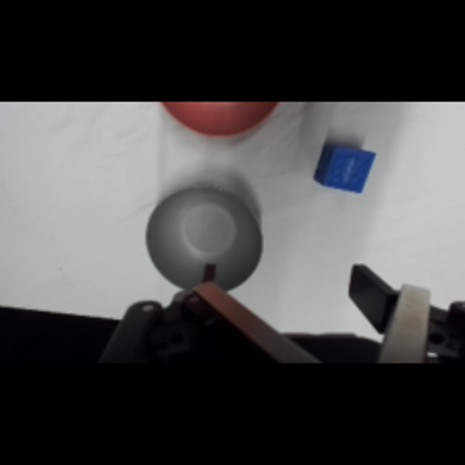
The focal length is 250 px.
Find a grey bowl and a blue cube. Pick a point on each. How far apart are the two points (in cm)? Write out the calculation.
Grey bowl: at (196, 229), depth ≈ 42.0 cm
Blue cube: at (345, 169), depth ≈ 33.6 cm
Gap in the image plane ≈ 22.7 cm
Depth gap = 42.0 − 33.6 = 8.4 cm
Straight-line distance = √(gap in the image plane² + depth gap²) = √(22.7² + 8.4²) = 24.2 cm
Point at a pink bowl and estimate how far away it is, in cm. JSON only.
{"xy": [206, 119], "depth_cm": 35.1}
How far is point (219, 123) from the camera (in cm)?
34.8
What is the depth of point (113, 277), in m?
0.460
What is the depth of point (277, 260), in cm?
43.5
